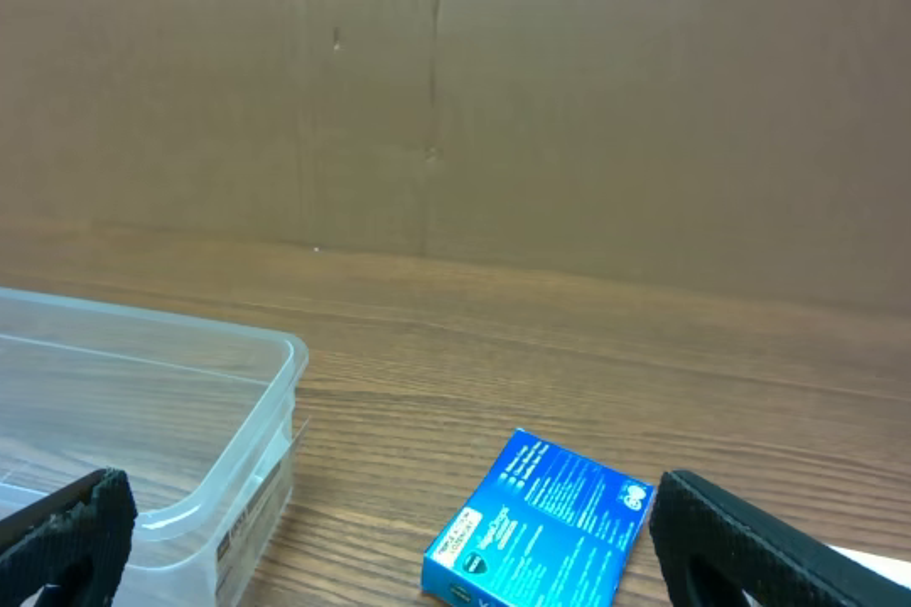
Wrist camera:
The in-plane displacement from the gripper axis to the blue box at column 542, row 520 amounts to 0.079 metres right and 0.145 metres down.
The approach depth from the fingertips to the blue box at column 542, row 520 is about 0.134 metres.
